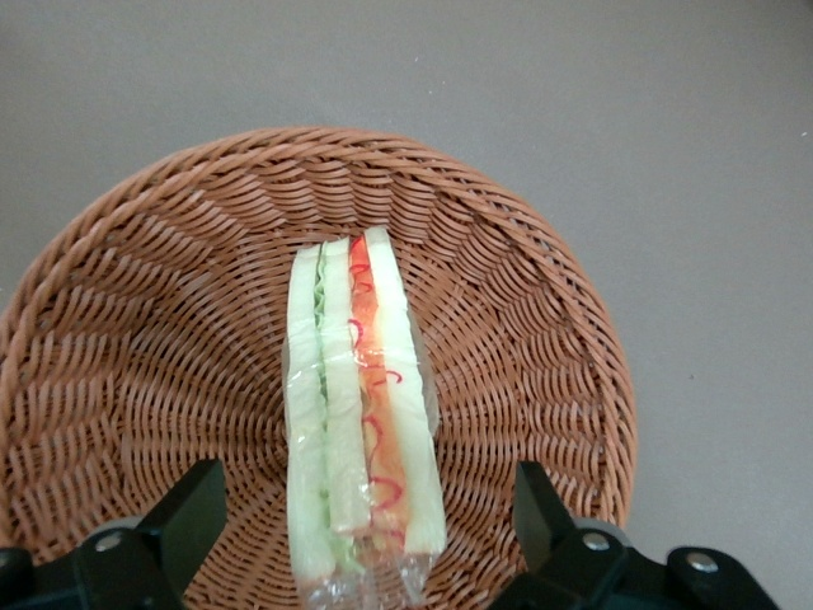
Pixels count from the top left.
Pulling the basket seen at (153, 343) to centre it in the picture: is the leading edge its right or left side?
Right.
Moving the basket seen at (153, 343) which way, right or left, would make it less off-centre in the picture?
Right.
